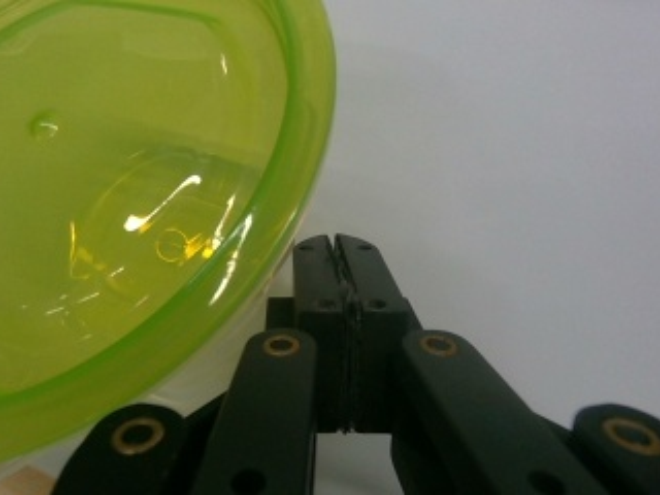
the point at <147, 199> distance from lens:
5.3 in
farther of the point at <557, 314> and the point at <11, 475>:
The point at <557, 314>
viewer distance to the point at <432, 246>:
5.9 in
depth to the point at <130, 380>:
3.9 in
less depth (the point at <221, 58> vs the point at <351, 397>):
The point at <351, 397>
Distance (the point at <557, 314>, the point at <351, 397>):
3.6 in
